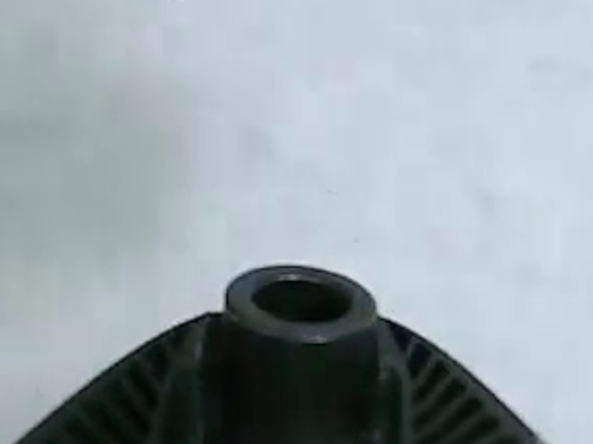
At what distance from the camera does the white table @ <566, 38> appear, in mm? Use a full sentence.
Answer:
The camera's distance to the white table @ <566, 38> comes out to 170 millimetres.
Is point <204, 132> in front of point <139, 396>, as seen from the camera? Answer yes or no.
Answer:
No
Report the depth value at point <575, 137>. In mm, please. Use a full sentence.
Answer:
In camera coordinates, point <575, 137> has a depth of 174 millimetres.
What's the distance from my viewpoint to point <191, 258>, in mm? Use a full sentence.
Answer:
Seen from the camera, point <191, 258> lies at a depth of 181 millimetres.
